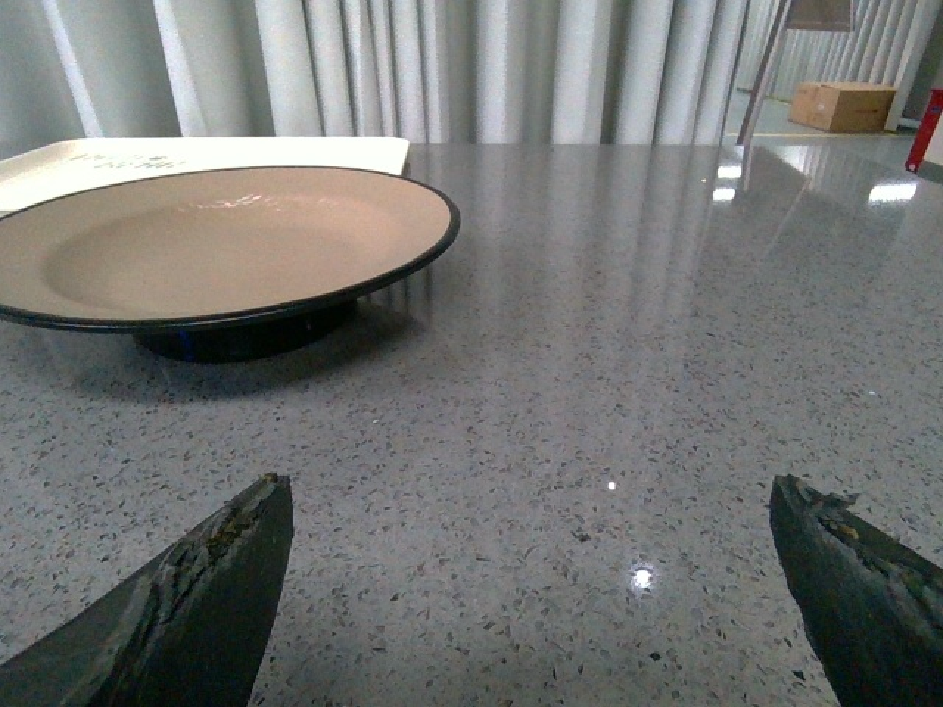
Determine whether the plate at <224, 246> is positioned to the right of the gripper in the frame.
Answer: No.
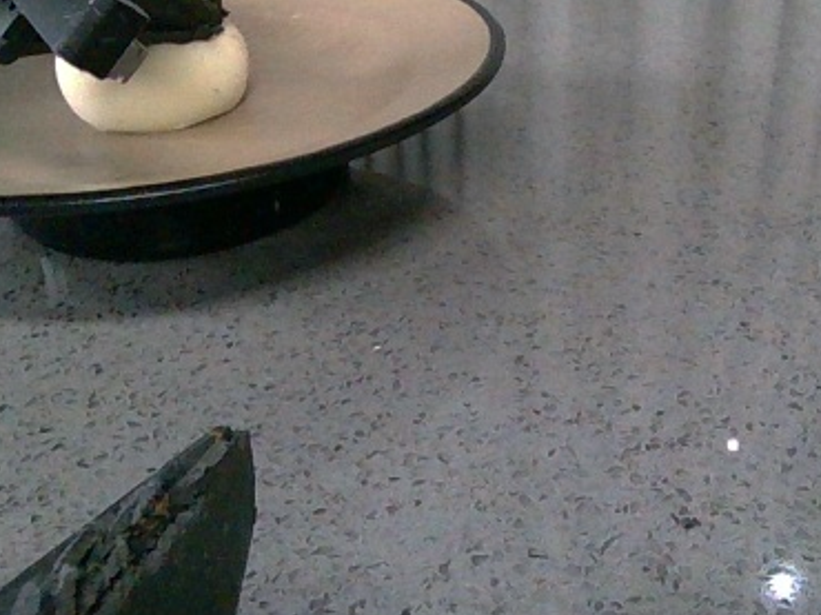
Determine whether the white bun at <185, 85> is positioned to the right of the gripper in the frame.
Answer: No.
